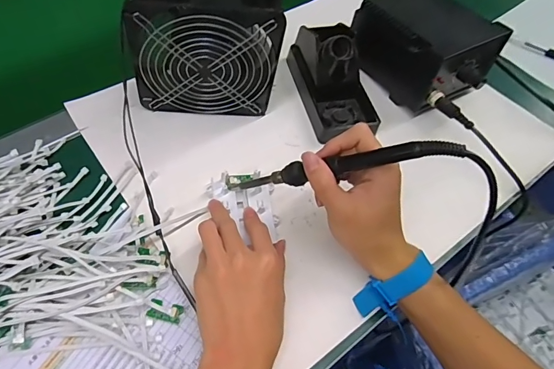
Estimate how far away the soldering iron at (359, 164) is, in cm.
34.7
